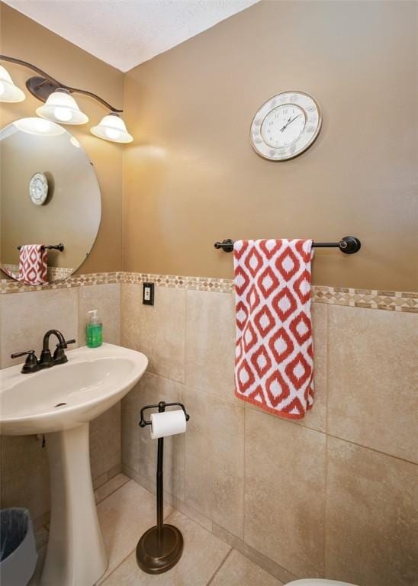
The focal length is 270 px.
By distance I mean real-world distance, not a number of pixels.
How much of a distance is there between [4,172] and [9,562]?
4.83 feet

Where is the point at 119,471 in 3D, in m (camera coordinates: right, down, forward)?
(-0.55, 1.11, 1.70)

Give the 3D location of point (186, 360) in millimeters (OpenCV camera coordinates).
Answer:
(-112, 335, 1363)

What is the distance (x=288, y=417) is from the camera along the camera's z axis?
3.15 feet

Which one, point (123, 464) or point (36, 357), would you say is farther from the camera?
point (123, 464)

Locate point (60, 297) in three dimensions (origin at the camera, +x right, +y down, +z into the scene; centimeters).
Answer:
(-73, 2, 136)

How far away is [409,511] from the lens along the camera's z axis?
86 centimetres

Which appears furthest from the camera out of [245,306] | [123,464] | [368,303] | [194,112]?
[123,464]

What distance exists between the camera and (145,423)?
1.22 metres

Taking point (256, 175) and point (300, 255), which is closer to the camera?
point (300, 255)

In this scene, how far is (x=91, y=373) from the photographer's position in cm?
129

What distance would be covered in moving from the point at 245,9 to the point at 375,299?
1.27 m

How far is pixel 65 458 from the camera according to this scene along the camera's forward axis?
3.44 ft

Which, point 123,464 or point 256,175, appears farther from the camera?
point 123,464

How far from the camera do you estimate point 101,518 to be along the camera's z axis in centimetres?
142

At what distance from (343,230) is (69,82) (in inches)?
57.6

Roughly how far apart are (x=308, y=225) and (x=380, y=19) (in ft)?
2.13

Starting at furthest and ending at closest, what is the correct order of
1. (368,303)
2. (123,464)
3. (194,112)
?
(123,464) > (194,112) > (368,303)

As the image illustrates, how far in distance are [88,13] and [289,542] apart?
7.78ft

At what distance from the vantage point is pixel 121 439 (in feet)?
5.60

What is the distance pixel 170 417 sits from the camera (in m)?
1.20

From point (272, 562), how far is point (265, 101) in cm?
188

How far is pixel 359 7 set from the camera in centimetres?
89
